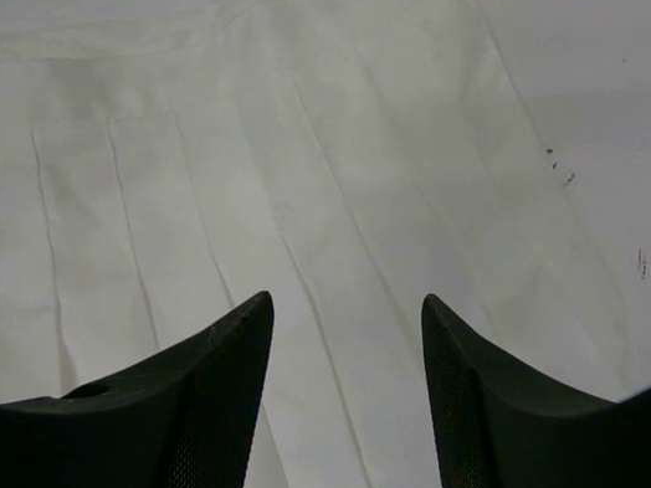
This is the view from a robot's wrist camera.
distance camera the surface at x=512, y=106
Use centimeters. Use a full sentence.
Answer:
The distance from the camera to the surface at x=512, y=106 comes out to 28.0 centimeters.
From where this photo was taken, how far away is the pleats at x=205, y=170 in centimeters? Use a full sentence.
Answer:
The scene depth at the pleats at x=205, y=170 is 27.7 centimeters.
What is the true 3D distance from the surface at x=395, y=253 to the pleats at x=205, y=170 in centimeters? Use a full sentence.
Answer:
The 3D distance between the surface at x=395, y=253 and the pleats at x=205, y=170 comes to 11.8 centimeters.
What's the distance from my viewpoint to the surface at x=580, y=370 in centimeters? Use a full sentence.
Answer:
The surface at x=580, y=370 lies at roughly 30.4 centimeters from the camera.
